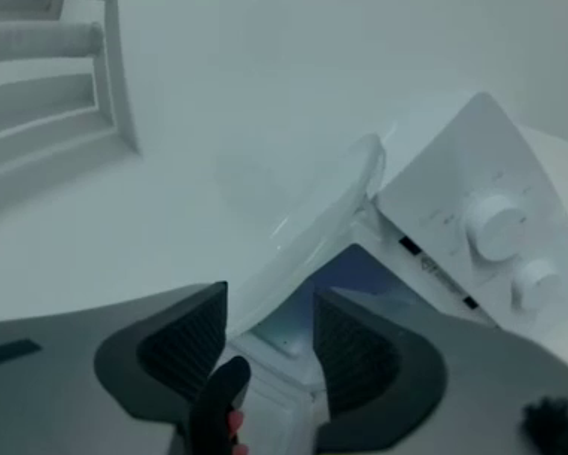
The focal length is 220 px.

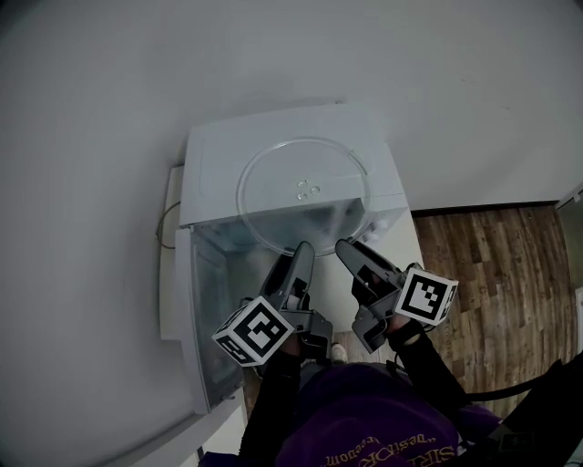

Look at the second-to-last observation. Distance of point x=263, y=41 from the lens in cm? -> 41.1 cm
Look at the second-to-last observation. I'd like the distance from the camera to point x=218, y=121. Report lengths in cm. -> 57.1 cm
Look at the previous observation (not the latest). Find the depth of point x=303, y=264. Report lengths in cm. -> 22.5 cm
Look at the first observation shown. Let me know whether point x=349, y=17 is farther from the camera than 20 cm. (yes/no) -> Yes
